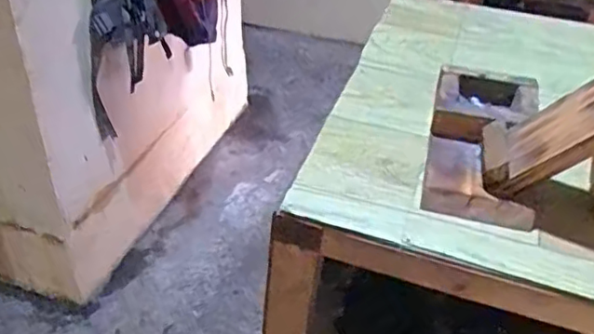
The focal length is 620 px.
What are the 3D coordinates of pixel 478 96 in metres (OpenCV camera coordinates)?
(0.194, -0.076, 0.697)

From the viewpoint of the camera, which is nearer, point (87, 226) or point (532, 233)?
point (532, 233)

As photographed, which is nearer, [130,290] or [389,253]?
[389,253]

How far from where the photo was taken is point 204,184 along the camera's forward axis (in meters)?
2.21

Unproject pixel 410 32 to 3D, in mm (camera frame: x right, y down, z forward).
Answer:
(149, -179, 854)

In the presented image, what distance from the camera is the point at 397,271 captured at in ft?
1.82

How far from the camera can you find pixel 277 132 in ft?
8.08

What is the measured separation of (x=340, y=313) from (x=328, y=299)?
0.02m

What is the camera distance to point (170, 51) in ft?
5.32

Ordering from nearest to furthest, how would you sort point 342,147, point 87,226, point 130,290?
point 342,147
point 87,226
point 130,290

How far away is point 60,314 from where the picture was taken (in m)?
1.71

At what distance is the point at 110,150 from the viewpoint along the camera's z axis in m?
1.67

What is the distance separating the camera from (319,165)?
613mm

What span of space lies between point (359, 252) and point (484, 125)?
0.18 metres

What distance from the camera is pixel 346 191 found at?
23.16 inches

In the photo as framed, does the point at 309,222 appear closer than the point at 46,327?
Yes

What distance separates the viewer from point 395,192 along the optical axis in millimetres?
600

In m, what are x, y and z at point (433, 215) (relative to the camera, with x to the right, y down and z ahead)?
(0.122, 0.044, 0.575)

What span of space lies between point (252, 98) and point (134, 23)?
1054 mm

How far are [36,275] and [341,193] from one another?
1.47 metres

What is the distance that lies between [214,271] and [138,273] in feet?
0.76

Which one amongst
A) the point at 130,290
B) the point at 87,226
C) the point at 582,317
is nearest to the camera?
the point at 582,317

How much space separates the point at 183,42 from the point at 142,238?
68.9 centimetres
